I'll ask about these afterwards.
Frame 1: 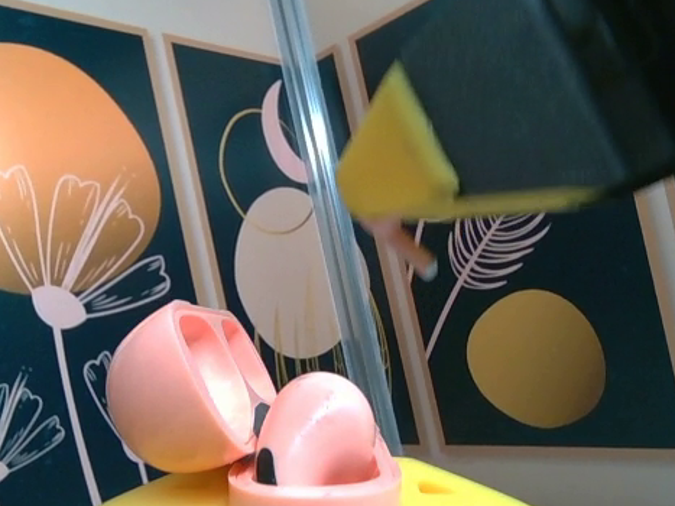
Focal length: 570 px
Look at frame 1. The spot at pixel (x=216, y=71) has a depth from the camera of 79.0 centimeters.
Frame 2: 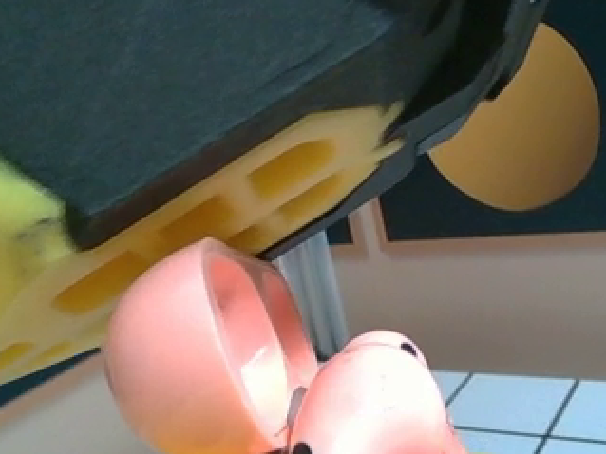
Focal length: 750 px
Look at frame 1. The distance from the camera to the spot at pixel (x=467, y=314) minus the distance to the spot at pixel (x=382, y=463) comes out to 72.1 centimeters.
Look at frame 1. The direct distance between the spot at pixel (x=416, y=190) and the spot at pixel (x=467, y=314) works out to 68.0 centimeters.
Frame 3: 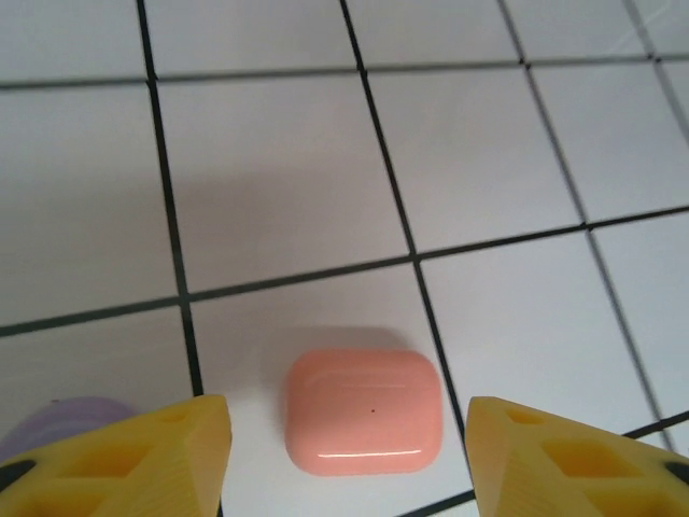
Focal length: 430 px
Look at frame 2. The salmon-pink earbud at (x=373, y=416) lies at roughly 7.5 centimeters from the camera.
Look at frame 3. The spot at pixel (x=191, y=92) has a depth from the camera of 19.1 centimeters.
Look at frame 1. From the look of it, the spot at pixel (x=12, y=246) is 53.0 centimeters from the camera.
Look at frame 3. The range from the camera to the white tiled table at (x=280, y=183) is 18.8 centimeters.
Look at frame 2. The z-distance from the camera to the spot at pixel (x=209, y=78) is 6.7 centimeters.
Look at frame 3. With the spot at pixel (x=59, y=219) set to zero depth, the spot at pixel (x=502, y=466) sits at -8.9 centimeters.
